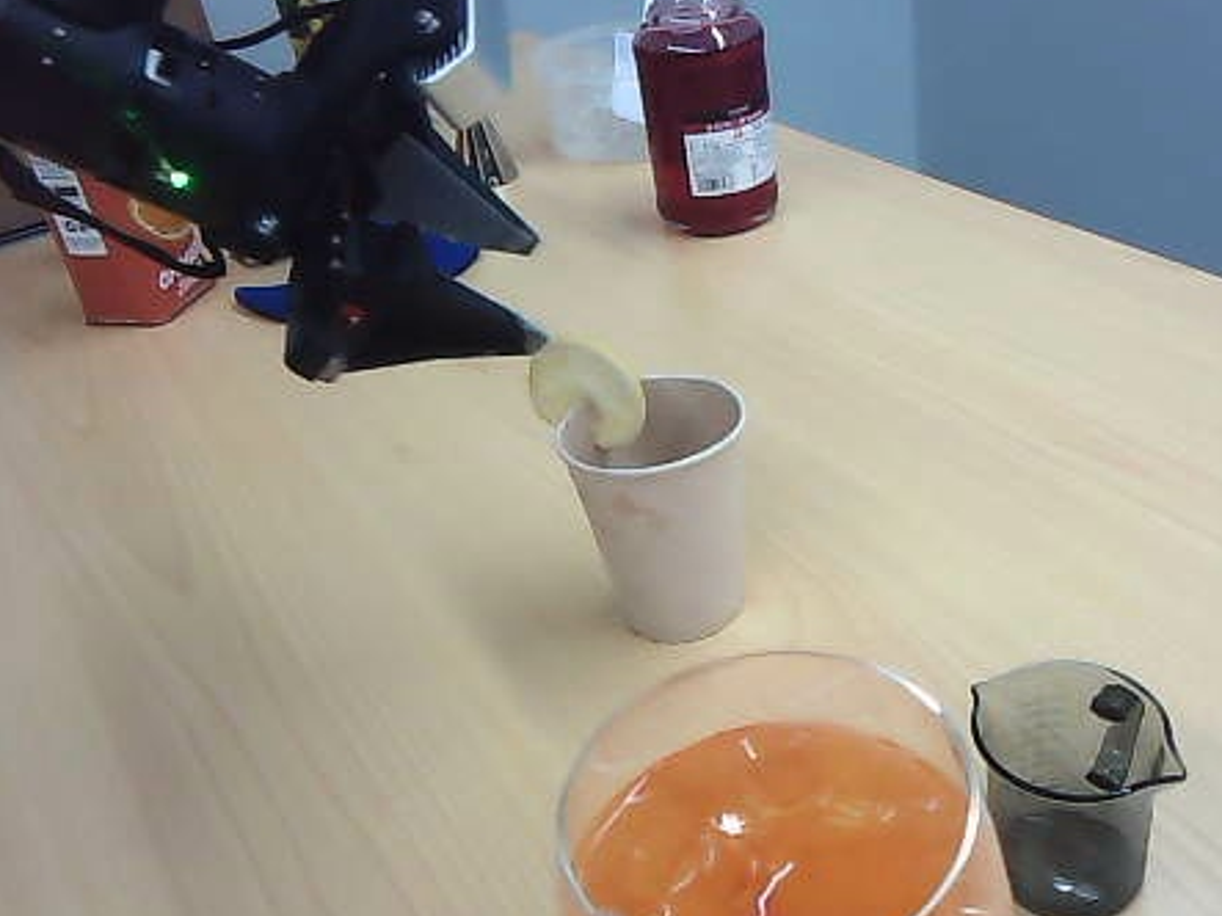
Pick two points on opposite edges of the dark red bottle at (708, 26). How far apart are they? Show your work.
Physical size ≈ 8.0 cm
Edges: (639, 33), (760, 22)
Size in the image = √((760 − 639)² + (33 − 22)²) = 121 px
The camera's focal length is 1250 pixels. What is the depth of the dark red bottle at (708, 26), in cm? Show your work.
Depth = focal length × physical size ÷ size in the image = 1250 × 8.0 ÷ 121 = 82.6 cm
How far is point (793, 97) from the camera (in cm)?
231.5
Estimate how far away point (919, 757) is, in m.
0.21
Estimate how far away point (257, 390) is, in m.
0.76
